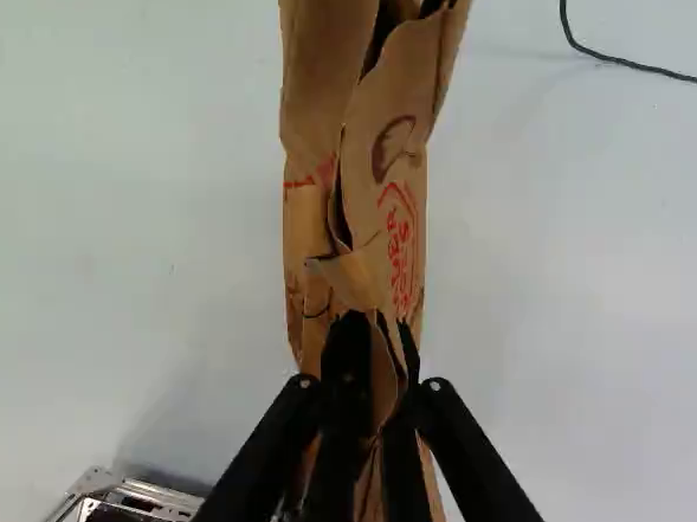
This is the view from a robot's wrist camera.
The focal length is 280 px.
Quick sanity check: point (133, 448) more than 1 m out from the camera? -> No
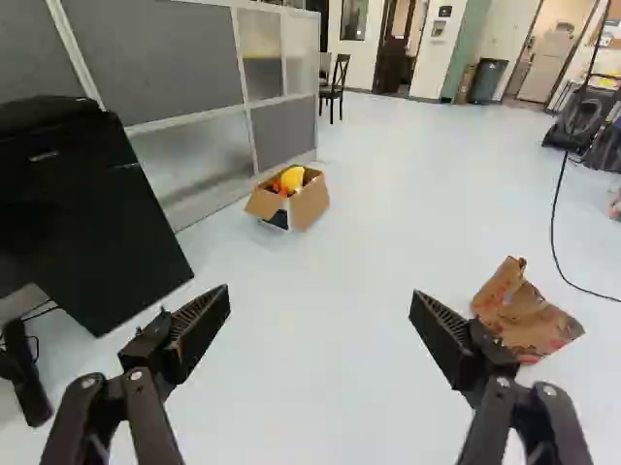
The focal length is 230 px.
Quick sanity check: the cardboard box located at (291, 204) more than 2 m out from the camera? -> No
